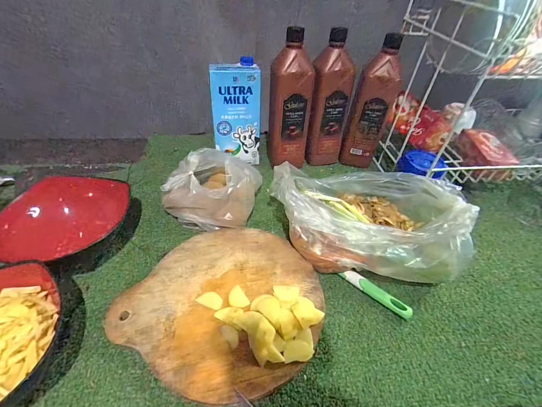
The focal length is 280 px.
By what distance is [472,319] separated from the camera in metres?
0.38

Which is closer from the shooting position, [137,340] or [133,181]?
[137,340]

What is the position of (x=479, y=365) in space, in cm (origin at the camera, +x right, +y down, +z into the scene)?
(25.7, 19.9, 33.9)

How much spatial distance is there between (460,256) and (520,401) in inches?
6.67

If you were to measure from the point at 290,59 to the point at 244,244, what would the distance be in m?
0.32

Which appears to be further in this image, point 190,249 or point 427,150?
point 427,150

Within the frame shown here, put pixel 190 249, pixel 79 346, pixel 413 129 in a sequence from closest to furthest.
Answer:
pixel 79 346
pixel 190 249
pixel 413 129

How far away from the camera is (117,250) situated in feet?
1.44

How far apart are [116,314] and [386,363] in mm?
337

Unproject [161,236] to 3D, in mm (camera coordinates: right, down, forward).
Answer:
(-185, 56, 465)

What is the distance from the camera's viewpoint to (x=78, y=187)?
470 millimetres

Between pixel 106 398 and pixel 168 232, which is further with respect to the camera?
pixel 168 232

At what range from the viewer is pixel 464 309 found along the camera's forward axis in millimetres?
395

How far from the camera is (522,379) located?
32.9cm

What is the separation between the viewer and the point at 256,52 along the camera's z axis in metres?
1.13

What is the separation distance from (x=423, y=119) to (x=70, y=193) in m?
0.65

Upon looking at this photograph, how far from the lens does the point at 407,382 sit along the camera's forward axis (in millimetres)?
320

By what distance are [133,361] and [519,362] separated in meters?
0.47

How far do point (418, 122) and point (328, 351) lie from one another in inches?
17.80

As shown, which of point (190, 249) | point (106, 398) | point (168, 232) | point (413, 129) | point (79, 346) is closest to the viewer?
point (106, 398)

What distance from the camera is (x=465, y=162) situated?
58.3 cm

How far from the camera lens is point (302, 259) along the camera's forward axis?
42.1 cm

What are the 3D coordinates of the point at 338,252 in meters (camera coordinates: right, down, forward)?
(0.096, 0.069, 0.390)
